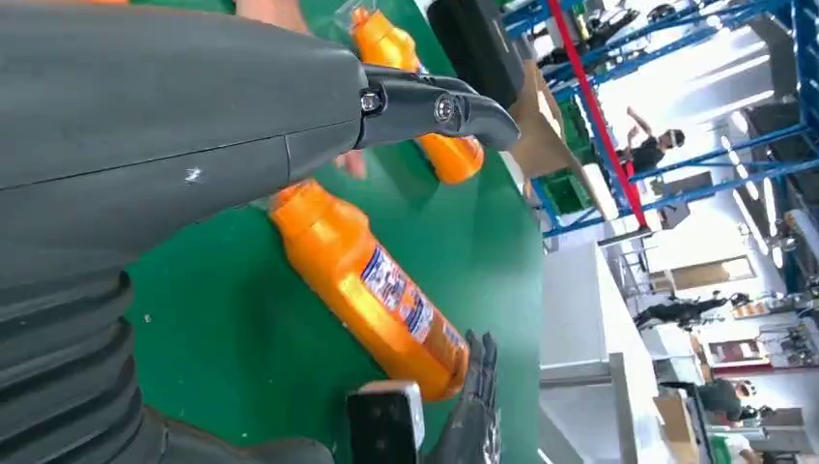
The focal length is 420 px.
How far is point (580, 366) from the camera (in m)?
1.256
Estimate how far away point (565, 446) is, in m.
1.452
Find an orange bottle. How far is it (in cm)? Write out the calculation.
Pixel: (339, 258)
Opposite edges: (338, 317), (399, 267)
Span in the image = √((399 − 338)² + (317 − 267)²) = 79 px
Real span ≈ 7.3 cm
Distance from the camera = focal length × real span ÷ span in the image = 420 × 7.3 ÷ 79 = 38.8 cm
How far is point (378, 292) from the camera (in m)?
0.377
